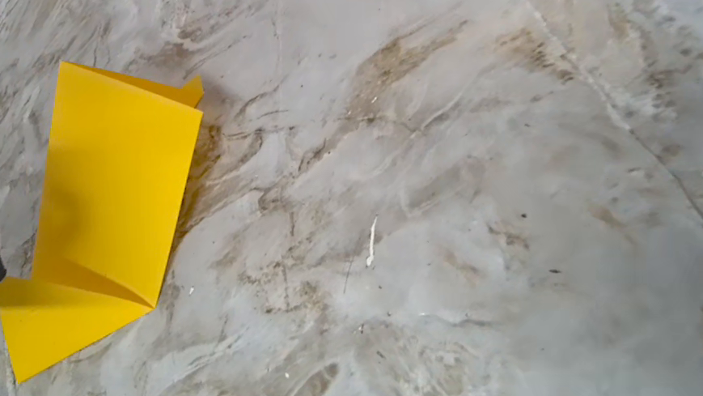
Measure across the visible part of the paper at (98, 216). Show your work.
Real size ≈ 15.6 cm
Edge pixels: (58, 363), (136, 78)
Apparent size = √((136 - 58)² + (363 - 78)²) = 295 px
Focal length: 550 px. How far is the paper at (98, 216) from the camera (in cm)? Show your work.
Depth = focal length · real size / apparent size = 550 · 15.6 / 295 = 29.1 cm
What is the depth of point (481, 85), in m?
0.21
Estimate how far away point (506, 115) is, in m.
0.20
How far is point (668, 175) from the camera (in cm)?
16.9
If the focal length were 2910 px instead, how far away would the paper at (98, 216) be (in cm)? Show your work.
Depth = focal length · real size / apparent size = 2910 · 15.6 / 295 = 153.9 cm
